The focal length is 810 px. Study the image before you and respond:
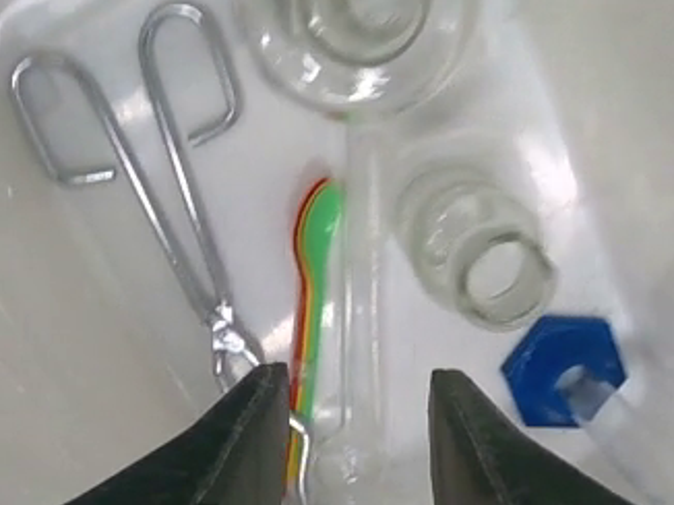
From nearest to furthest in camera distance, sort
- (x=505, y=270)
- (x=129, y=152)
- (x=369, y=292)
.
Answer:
(x=505, y=270), (x=129, y=152), (x=369, y=292)

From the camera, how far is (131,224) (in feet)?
1.042

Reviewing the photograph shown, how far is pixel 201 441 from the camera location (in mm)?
104

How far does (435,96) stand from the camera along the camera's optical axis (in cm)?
31.7

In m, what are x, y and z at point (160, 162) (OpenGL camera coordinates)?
(-0.067, 0.034, -0.312)

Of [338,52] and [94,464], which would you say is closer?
[338,52]

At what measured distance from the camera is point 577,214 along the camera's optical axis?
1.106 ft

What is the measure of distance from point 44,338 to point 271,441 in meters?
0.230

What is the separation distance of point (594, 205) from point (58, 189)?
0.213 metres

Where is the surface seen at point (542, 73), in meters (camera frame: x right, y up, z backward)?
(0.081, 0.070, -0.319)

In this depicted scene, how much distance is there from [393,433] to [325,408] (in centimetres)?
3.4

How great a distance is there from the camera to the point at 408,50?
0.311 metres

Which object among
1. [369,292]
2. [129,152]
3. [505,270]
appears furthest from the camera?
[369,292]

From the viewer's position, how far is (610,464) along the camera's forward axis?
373 mm

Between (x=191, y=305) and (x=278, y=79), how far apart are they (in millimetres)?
95

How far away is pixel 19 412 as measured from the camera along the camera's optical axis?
1.095ft

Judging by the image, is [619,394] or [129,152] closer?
[129,152]

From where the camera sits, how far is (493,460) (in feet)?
0.310

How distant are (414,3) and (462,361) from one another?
14.9cm

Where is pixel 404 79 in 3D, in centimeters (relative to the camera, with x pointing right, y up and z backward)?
(2.6, 6.6, -31.3)

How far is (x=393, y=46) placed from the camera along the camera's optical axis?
12.20 inches

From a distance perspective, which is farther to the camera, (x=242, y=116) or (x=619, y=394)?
(x=619, y=394)

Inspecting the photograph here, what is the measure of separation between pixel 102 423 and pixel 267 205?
115 mm
